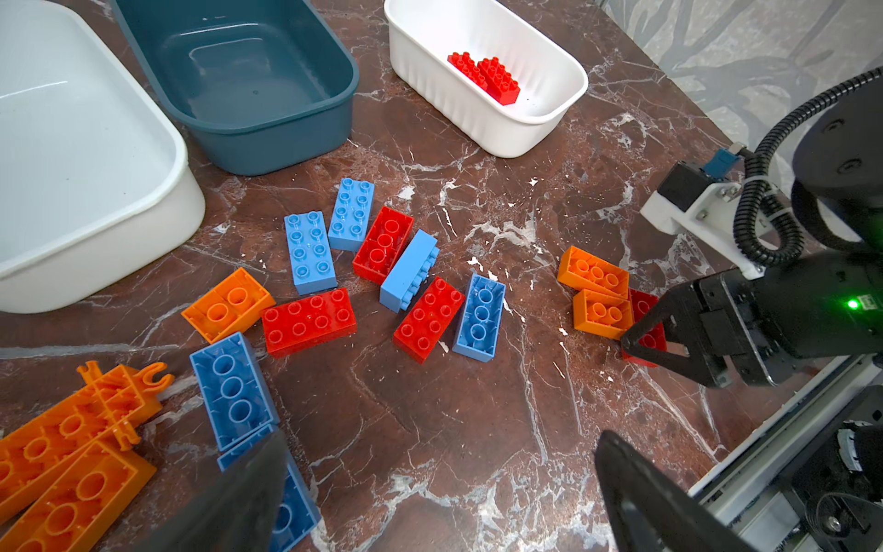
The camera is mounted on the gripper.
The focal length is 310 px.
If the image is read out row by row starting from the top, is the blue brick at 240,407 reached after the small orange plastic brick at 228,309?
yes

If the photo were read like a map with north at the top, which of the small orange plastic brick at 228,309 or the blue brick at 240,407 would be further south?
the blue brick

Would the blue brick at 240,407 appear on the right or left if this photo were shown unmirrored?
left

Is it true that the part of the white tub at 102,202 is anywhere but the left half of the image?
no

